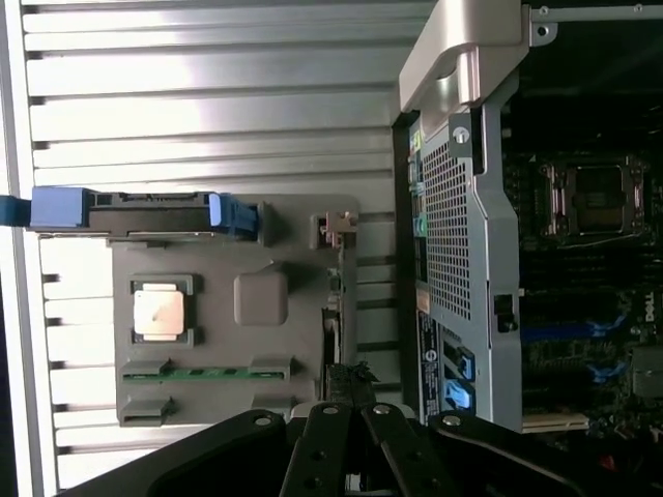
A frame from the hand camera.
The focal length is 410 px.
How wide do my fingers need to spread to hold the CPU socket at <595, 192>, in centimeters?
~8.7 cm.
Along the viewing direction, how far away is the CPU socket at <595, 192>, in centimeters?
~35.9 cm.
